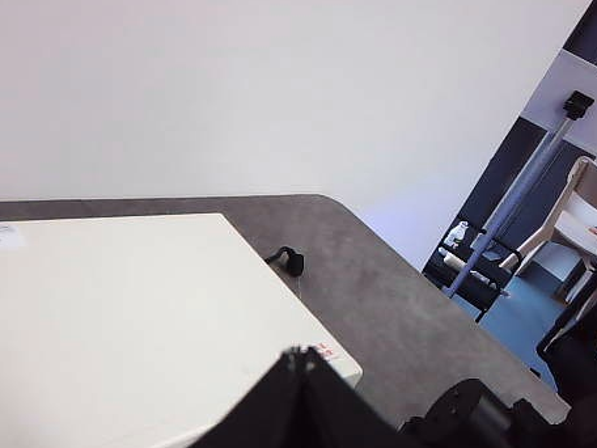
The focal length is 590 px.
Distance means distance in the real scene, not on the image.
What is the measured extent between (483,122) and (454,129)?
0.381 ft

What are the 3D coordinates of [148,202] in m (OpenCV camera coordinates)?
(-0.226, -0.032, 0.900)

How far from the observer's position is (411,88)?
116.9cm

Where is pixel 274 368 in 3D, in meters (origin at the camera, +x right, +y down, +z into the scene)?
(-0.005, 0.029, 0.116)

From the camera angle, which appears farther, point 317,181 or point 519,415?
point 317,181

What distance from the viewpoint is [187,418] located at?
330 millimetres

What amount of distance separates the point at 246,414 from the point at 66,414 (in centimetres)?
24.1

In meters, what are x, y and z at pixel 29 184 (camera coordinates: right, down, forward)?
(-0.341, -0.050, 0.762)

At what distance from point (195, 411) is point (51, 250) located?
15.5 cm

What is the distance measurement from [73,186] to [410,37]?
24.86 inches

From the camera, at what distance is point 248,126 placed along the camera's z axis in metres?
0.947

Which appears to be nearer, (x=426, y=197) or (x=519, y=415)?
(x=519, y=415)

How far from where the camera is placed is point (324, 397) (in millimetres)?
102

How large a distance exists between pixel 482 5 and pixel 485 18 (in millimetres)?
37

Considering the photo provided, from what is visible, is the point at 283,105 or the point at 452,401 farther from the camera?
the point at 283,105

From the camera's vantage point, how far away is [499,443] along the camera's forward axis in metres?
0.363

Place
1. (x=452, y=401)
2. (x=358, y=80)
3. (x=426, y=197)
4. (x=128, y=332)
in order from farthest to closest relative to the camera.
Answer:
(x=426, y=197) > (x=358, y=80) > (x=452, y=401) > (x=128, y=332)

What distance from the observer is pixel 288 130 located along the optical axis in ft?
3.327

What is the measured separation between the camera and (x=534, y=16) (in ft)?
4.236

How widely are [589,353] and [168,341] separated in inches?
80.83

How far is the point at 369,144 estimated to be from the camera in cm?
119.8

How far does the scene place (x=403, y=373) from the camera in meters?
0.804

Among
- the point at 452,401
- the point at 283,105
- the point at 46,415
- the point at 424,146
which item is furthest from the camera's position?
the point at 424,146
